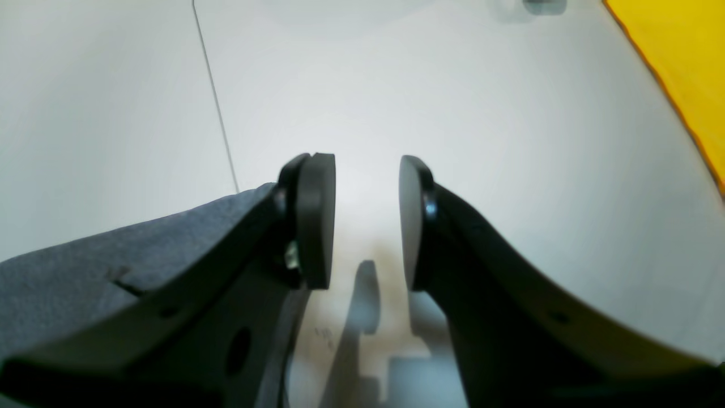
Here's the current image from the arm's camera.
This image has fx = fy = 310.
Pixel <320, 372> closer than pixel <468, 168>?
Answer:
yes
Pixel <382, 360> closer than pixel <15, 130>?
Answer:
yes
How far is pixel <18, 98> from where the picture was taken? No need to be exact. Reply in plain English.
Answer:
About 26 cm.
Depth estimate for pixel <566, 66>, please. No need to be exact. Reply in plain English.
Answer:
Pixel <566, 66> sits about 26 cm away.
